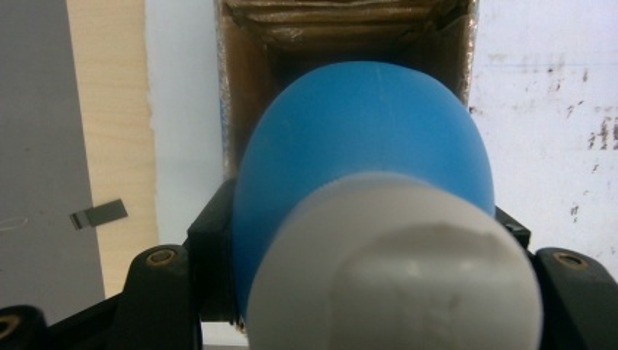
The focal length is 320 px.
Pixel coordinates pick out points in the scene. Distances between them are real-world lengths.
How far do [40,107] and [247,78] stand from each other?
1.140 metres

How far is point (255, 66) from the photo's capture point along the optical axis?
0.573 feet

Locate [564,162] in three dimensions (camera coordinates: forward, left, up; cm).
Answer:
(29.8, -24.3, 1.2)

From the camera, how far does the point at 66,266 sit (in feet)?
3.462

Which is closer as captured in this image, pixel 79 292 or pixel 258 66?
pixel 258 66

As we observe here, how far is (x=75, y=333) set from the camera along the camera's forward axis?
7.1cm

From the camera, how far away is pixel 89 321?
7.3 cm

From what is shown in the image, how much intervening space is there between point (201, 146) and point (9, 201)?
44.18 inches

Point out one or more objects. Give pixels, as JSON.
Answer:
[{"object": "white cap", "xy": [397, 269]}, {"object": "blue bottle", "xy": [365, 168]}]

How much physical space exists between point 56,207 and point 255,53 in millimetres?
1169

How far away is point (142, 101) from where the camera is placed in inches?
12.52

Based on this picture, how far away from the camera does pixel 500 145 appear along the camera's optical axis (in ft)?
0.974

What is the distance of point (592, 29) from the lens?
276 millimetres

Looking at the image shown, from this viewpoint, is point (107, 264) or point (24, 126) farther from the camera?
point (24, 126)

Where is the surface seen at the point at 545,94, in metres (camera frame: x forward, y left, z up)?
(0.287, -0.216, 0.074)

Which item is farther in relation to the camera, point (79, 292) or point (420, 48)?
point (79, 292)

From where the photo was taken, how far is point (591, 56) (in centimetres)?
28.0

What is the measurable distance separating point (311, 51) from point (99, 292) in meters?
1.209
